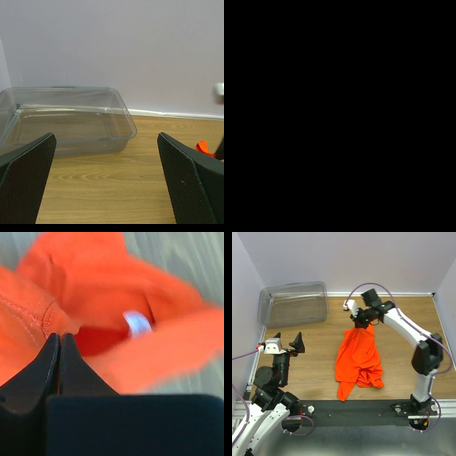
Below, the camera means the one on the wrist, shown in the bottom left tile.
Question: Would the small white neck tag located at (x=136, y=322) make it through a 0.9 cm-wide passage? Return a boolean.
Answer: false

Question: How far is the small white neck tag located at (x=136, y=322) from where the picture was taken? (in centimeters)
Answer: approx. 29.1 cm

